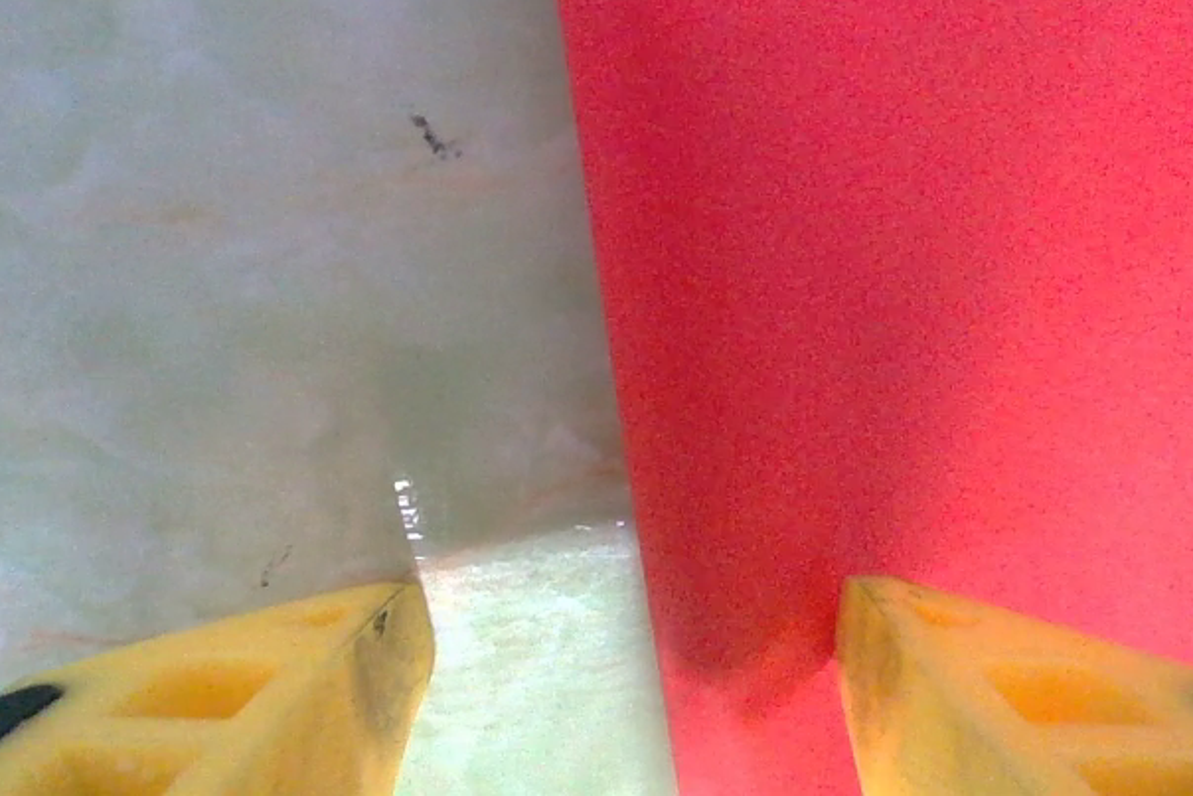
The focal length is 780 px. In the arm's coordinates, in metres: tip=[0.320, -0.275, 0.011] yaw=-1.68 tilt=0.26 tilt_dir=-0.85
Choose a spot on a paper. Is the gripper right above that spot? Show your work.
Paper: pixel (913, 243)
Where the gripper would land: (625, 564)
Offset right in the picture ≈ 0.031 m
Offset up in the picture ≈ 0.040 m
Picture right, in the arm's axes = (cos(yaw), sin(yaw)) = (cos(-1.68), sin(-1.68)) = (-0.109, -0.994)
Picture up, in the arm's axes = (-sin(yaw), cos(yaw)) = (0.994, -0.109)
Move = offset right * picture right + offset up * picture up = 0.031 * (-0.109, -0.994) + 0.040 * (0.994, -0.109) = (0.036, -0.035) m
Goal = tip + move = (0.320, -0.275) + (0.036, -0.035) = (0.356, -0.310) m
Length of the move = sqrt(0.036^2 + (-0.035)^2) = 0.050 m
Lined up (within 0.02 m)? 0.050 >= 0.02, so no
